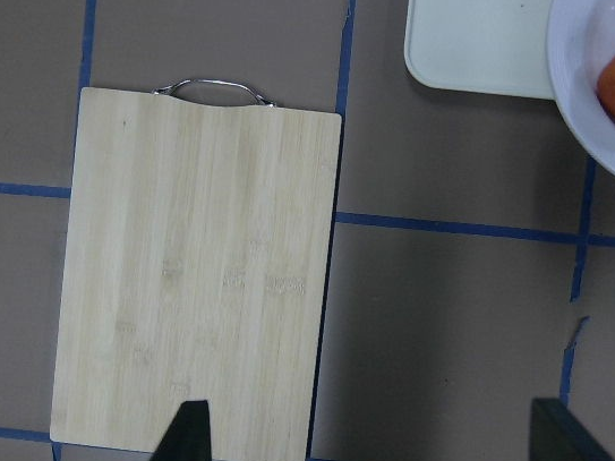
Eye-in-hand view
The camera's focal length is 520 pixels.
measured depth of pixel (483, 273)	49.3 centimetres
pixel (291, 298) camera range	49.3 centimetres
pixel (19, 26) camera distance	49.9 centimetres
pixel (359, 230) camera range	49.8 centimetres
distance camera to pixel (170, 212)	49.4 centimetres
